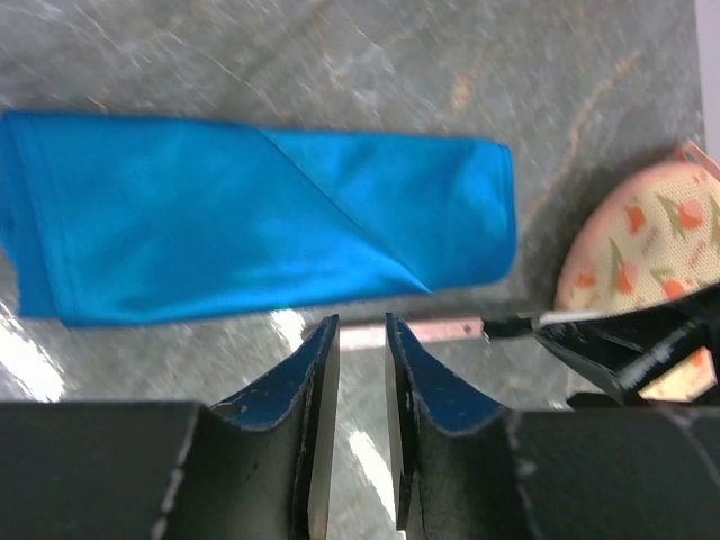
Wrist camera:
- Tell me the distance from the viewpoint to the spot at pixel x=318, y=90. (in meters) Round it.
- 0.22 m
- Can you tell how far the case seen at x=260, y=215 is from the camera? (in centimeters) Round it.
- 20 cm
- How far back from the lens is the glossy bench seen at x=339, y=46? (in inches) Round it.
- 9 in
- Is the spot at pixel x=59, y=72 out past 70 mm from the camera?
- yes
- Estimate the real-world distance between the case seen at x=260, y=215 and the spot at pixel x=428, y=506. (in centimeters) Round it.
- 15 cm
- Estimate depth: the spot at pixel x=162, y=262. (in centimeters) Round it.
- 18 cm
